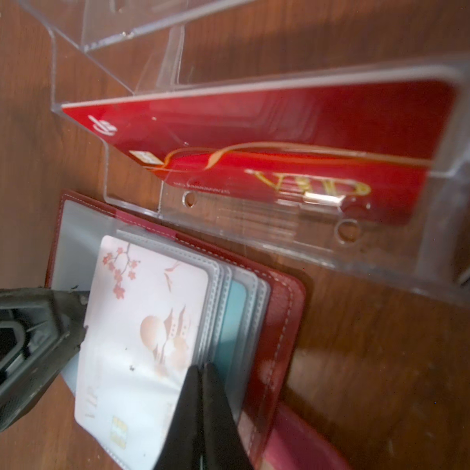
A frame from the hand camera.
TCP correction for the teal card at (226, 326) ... 9 mm right, 20 mm up
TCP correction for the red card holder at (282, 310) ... 29 mm right, 23 mm up
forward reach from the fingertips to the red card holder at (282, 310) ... 8 mm
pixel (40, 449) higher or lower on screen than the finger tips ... lower
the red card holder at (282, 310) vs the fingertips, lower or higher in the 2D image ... higher
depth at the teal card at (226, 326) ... 90 mm
